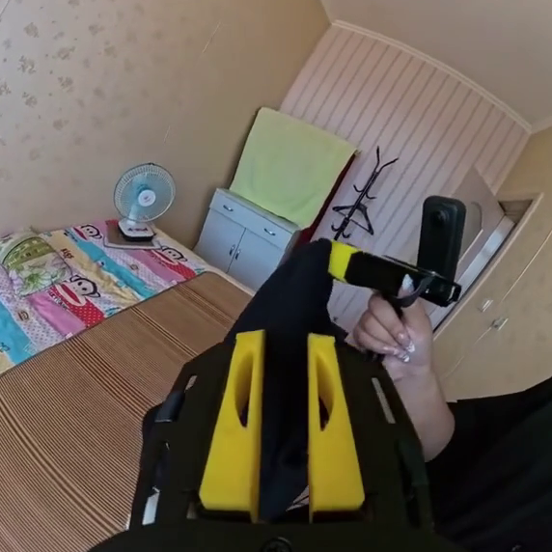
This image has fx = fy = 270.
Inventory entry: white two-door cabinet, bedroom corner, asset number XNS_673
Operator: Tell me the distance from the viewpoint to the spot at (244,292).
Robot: ~1.33 metres
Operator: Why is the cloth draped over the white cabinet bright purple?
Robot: The cloth draped there is actually yellow-green, not purple.
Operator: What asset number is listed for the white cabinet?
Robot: The white cabinet's asset number is XNS_673.
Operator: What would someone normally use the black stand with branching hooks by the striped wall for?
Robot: Hanging coats and hats
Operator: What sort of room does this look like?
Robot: It looks like a bedroom, with a bed and patterned wallpaper on the walls.
